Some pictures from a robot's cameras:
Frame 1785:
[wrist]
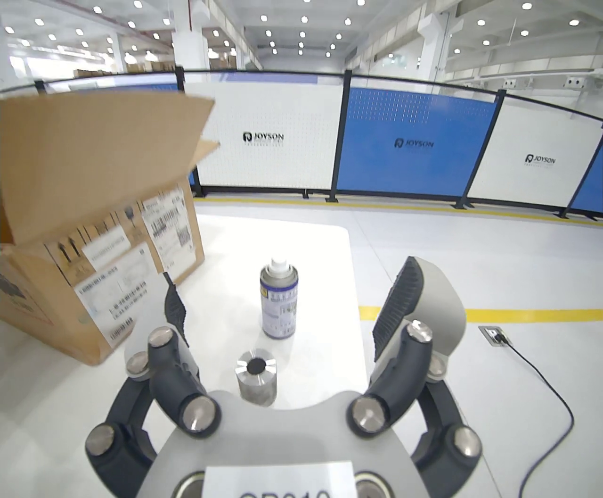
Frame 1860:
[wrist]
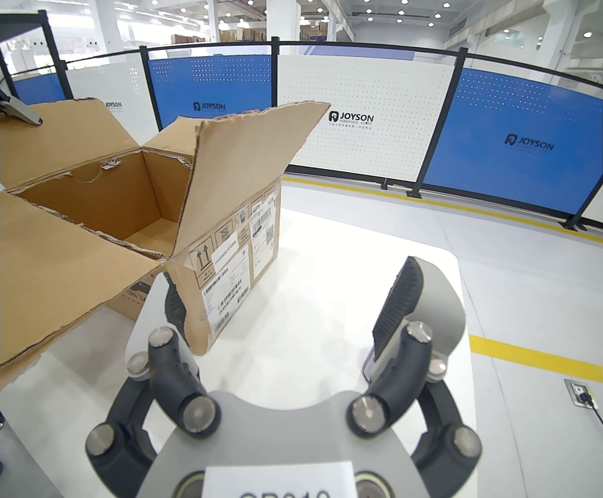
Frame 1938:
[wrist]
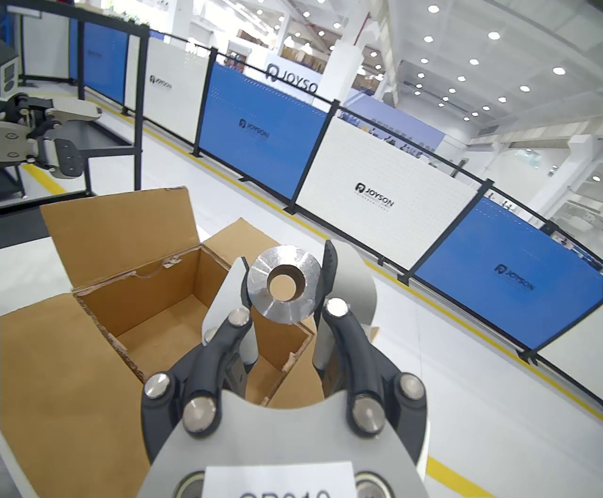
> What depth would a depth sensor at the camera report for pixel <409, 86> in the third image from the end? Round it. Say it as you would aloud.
One hundred ninety-five centimetres
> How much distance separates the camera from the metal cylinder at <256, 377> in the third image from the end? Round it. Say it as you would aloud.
Twenty centimetres
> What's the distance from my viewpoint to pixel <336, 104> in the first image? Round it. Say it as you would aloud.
Two hundred three centimetres
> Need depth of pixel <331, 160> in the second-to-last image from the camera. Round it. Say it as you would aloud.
Two hundred thirty-two centimetres
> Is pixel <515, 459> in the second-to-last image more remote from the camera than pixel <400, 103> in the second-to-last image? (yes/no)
No
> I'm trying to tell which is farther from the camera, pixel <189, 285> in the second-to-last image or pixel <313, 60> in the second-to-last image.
Pixel <313, 60> in the second-to-last image
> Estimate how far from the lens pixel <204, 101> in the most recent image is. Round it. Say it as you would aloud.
Two hundred forty-two centimetres
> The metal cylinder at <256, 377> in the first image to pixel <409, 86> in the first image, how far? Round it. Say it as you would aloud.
Two hundred fifty-nine centimetres
